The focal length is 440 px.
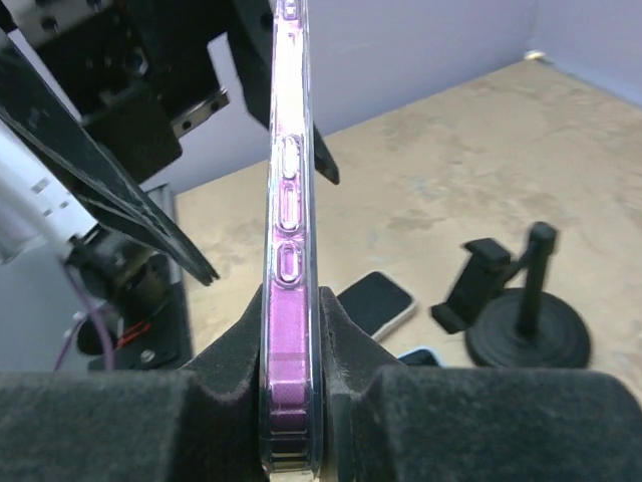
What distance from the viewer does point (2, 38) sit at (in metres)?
0.147

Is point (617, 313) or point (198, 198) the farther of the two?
point (198, 198)

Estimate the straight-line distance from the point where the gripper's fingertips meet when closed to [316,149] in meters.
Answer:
0.092

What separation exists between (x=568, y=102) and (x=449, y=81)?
8.65 inches

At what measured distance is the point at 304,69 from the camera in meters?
0.120

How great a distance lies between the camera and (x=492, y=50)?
0.831 meters

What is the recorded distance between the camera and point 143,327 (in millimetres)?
539

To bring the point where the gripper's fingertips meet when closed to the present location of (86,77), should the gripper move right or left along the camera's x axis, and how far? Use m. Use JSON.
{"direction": "left", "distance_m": 0.097}

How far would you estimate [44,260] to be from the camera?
2.331ft

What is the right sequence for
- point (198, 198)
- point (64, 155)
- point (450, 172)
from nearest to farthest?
point (64, 155), point (450, 172), point (198, 198)

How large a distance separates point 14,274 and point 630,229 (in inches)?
34.84

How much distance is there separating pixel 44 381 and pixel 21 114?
0.163 meters

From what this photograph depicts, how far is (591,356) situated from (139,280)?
1.587ft

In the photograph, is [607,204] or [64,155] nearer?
[64,155]

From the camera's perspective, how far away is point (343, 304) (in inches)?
19.62

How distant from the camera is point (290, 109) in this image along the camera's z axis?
11.1 cm

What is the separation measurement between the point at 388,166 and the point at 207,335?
37.3 centimetres

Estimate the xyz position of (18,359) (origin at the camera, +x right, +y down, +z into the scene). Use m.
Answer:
(-0.404, 0.159, 0.556)

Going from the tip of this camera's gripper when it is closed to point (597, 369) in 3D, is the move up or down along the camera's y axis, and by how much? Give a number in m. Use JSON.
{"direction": "down", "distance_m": 0.098}

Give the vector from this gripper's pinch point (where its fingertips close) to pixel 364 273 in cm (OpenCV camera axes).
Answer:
(6.1, 2.3, 39.1)

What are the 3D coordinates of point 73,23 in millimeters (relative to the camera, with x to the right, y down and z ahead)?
(-102, -89, 174)

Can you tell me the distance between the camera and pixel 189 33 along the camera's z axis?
207 millimetres

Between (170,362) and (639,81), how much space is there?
76.7cm

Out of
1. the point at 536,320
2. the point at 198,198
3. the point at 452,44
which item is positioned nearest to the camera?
the point at 536,320

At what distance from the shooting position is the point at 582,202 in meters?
0.544

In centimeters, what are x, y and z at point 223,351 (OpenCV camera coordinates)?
(-2.0, 2.2, 8.6)

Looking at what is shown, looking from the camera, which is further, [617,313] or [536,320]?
[617,313]
